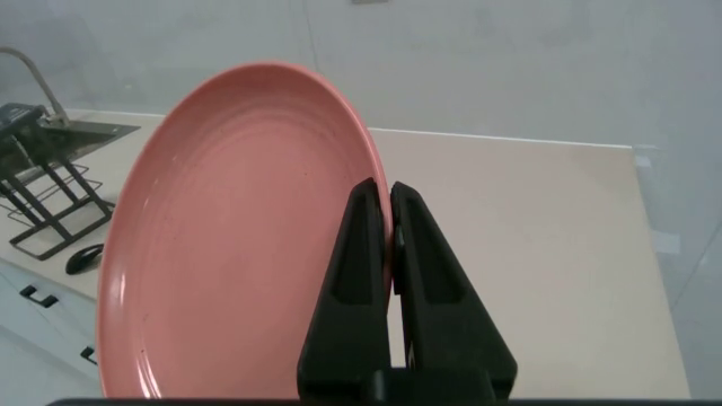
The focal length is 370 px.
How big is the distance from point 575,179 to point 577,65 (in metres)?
0.193

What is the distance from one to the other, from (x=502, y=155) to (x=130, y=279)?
2.080ft

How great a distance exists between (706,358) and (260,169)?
1.116 meters

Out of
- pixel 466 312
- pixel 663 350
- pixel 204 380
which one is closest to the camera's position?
pixel 466 312

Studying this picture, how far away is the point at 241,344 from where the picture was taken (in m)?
0.154

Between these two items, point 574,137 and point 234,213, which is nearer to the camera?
point 234,213

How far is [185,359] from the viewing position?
0.548ft

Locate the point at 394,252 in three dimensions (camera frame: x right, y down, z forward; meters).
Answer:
(0.010, 0.014, 0.102)

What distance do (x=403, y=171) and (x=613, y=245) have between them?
1.113ft

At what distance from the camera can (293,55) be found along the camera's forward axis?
0.848 m

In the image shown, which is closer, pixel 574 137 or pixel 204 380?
pixel 204 380

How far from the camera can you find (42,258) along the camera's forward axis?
62.1cm

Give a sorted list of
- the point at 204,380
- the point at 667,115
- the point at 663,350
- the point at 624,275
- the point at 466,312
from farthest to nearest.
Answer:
1. the point at 667,115
2. the point at 624,275
3. the point at 663,350
4. the point at 204,380
5. the point at 466,312

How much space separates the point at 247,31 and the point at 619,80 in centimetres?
77.0

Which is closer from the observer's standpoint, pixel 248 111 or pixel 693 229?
pixel 248 111

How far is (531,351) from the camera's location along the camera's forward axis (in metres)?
0.362

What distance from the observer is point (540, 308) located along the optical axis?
1.317 feet

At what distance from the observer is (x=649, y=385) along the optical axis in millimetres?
321

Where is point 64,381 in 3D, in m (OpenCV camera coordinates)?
(-1.041, 0.639, 1.312)

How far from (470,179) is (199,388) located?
0.546m

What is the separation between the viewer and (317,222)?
0.146 m

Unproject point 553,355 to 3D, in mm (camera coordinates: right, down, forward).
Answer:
(192, 149, 356)

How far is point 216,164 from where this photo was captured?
7.03 inches
